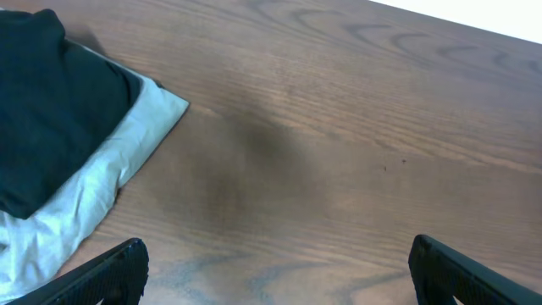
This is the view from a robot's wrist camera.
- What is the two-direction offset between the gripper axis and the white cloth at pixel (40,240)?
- The gripper should go 22.0 cm left and 11.5 cm down.
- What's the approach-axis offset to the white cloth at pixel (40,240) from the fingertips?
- Roughly 12.3 cm.
